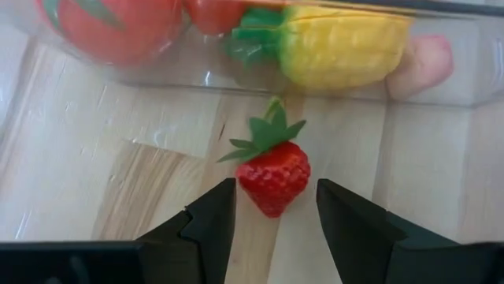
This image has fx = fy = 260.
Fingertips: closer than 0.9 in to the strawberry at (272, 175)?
yes
